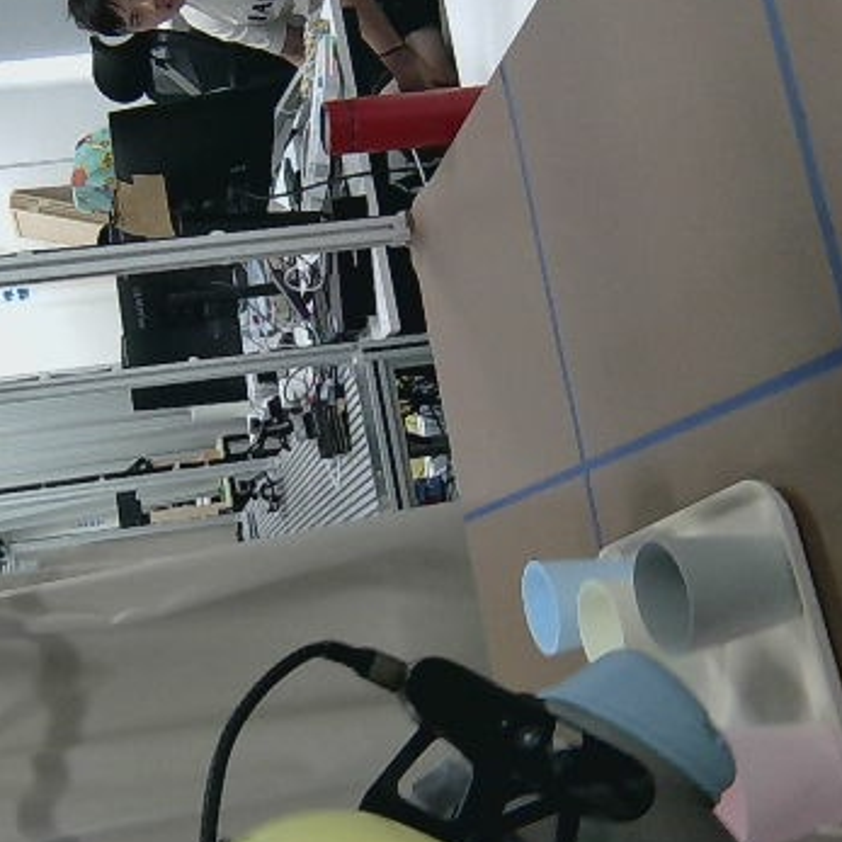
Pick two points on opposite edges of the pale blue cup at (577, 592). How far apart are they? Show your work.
Physical span ≈ 7.5 cm
Endpoints: (577, 559), (577, 651)
Apparent span = 651 − 559 = 92 px
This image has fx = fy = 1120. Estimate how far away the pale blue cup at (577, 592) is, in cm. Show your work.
Distance from the camera = focal length × physical span / apparent span = 1120 × 7.5 / 92 = 91.3 cm
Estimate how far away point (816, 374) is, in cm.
66.6
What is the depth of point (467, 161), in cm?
122.3
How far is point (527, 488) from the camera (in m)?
1.170
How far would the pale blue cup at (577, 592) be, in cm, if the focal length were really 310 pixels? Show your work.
Distance from the camera = focal length × physical span / apparent span = 310 × 7.5 / 92 = 25.3 cm
